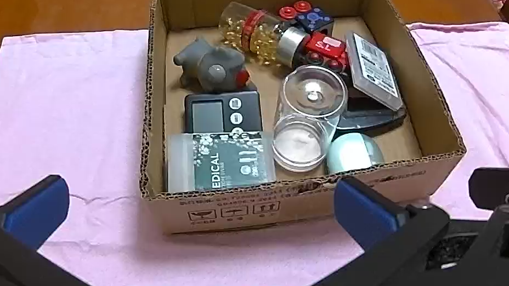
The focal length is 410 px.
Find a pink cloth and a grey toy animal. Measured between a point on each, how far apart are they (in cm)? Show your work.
Pink cloth: pixel (79, 84), depth ≈ 43.9 cm
Grey toy animal: pixel (216, 67), depth ≈ 36.0 cm
Difference in the image plane ≈ 14.9 cm
Depth difference = 43.9 − 36.0 = 7.9 cm
Distance = √(difference in the image plane² + depth difference²) = √(14.9² + 7.9²) = 16.9 cm
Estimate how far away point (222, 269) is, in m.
0.300
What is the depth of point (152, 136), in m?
0.311
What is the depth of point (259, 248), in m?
0.310
